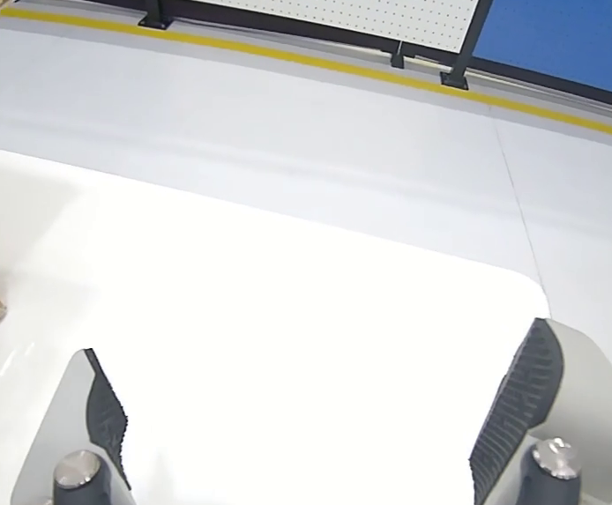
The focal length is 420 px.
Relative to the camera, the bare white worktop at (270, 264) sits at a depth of 36.9 centimetres.
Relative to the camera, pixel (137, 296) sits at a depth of 33.3 centimetres.
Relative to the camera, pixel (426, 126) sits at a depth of 178.6 centimetres.
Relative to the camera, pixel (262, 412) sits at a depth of 28.0 centimetres.
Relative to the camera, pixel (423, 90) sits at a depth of 201.0 centimetres.
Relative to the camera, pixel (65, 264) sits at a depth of 34.7 centimetres.
